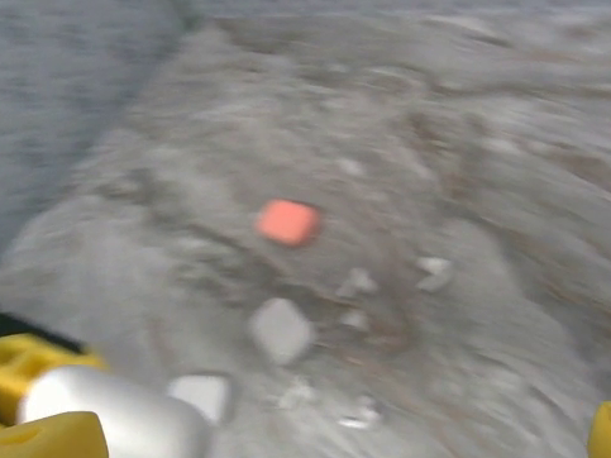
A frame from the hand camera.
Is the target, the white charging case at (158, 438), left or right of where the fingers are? Pretty sure it's left.
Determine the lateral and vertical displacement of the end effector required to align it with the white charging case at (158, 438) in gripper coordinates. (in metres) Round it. Move 0.06 m to the left and 0.05 m down.
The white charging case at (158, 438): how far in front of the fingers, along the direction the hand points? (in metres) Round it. About 0.04 m, forward only.
